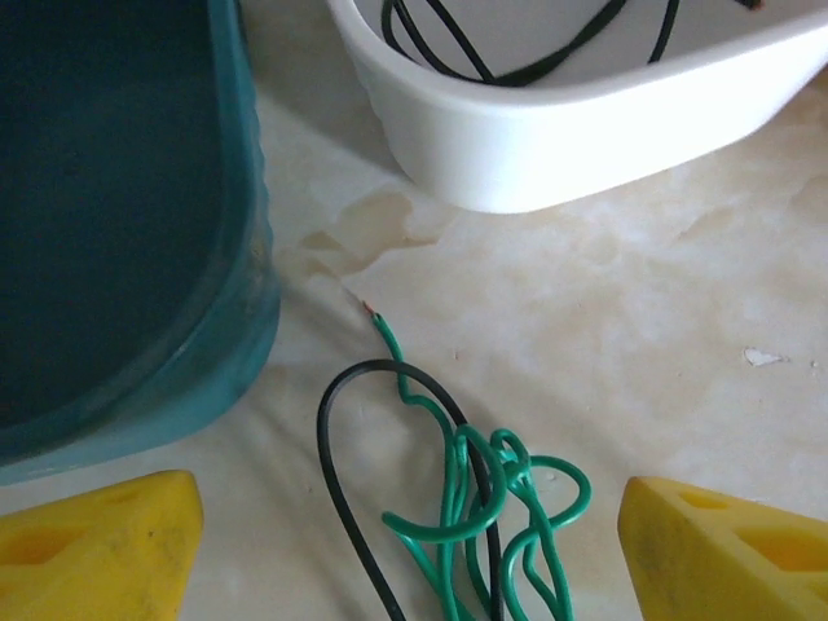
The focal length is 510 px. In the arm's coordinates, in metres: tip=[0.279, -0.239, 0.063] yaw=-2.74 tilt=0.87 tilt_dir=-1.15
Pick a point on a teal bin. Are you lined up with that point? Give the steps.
Teal bin: at (246, 233)
Spot straight below the gripper: (412, 512)
Error right in the image ≈ -0.032 m
Error up in the image ≈ 0.048 m
Image right, in the arm's axes = (cos(yaw), sin(yaw)) = (cos(-2.74), sin(-2.74)) = (-0.920, -0.391)
Image up, in the arm's axes = (-sin(yaw), cos(yaw)) = (0.391, -0.920)
Move = error right × image right + error up × image up = -0.032 × (-0.920, -0.391) + 0.048 × (0.391, -0.920) = (0.048, -0.032) m
Goal = tip + move = (0.279, -0.239) + (0.048, -0.032) = (0.327, -0.271) m
Distance to move = √(0.048² + (-0.032)²) = 0.058 m
Lined up (within 0.02 m)? 0.058 ≥ 0.02, so no
